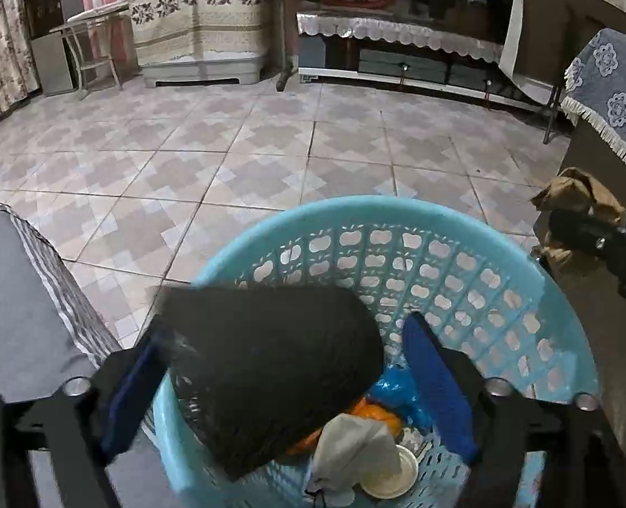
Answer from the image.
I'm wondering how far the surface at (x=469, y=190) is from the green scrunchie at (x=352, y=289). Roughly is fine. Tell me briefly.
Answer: This photo doesn't show any green scrunchie.
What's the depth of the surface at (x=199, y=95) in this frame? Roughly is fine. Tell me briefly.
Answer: It's 161 cm away.
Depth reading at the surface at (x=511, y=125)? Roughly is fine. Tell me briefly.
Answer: Maybe 157 cm.
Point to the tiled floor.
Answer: (x=259, y=153)
